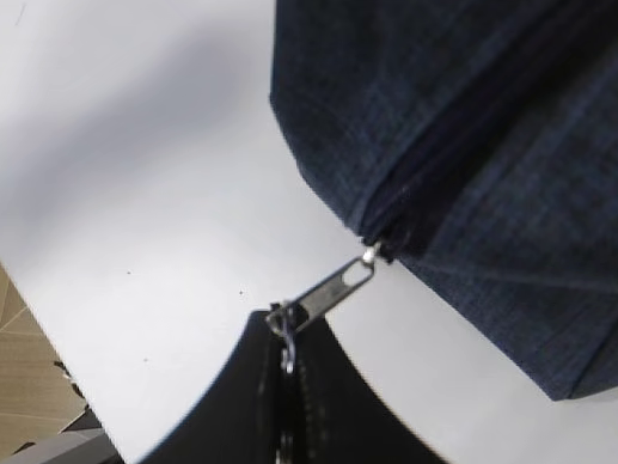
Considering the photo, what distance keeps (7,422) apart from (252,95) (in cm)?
118.0

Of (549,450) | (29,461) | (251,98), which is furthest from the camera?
(29,461)

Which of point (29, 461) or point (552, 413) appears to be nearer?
point (552, 413)

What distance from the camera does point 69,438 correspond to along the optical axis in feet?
3.018

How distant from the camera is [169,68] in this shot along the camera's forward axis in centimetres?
28.2

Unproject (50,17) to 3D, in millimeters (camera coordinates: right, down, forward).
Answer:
(-136, -113, 306)

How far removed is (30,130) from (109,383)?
133 millimetres

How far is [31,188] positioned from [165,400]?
123 millimetres

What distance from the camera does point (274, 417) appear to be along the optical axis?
82 mm

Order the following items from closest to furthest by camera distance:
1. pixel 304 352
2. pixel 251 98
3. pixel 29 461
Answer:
pixel 304 352 → pixel 251 98 → pixel 29 461

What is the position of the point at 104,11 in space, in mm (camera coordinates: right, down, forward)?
(-105, -114, 299)

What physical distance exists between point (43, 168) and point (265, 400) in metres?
0.238

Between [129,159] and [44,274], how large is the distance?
0.212 feet

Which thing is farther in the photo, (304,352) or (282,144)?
(282,144)

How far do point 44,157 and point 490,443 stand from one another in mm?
233

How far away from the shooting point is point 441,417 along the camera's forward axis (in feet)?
0.707

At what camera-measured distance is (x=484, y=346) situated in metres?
0.219

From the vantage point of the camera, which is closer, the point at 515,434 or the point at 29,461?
the point at 515,434

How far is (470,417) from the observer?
214mm

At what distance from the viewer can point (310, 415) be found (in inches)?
3.14

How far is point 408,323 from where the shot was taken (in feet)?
0.745

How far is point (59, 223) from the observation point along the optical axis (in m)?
0.270

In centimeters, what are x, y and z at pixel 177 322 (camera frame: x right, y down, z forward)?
(-5.5, 3.8, 24.6)
